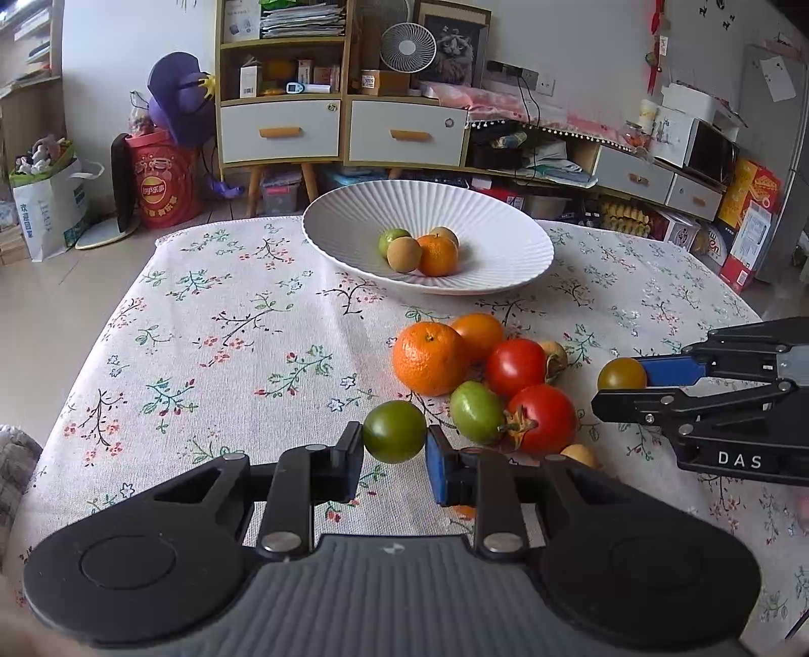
* **width (the green fruit @ (476, 409)):** 3.3 cm
* **distant one of the floral cloth @ (240, 343), the green tomato @ (394, 429):** the floral cloth
* **nearer item, the white ribbed bowl @ (506, 249) vs the orange tomato @ (481, 331):** the orange tomato
* **the green fruit @ (476, 409) depth from viewpoint:** 18.1 cm
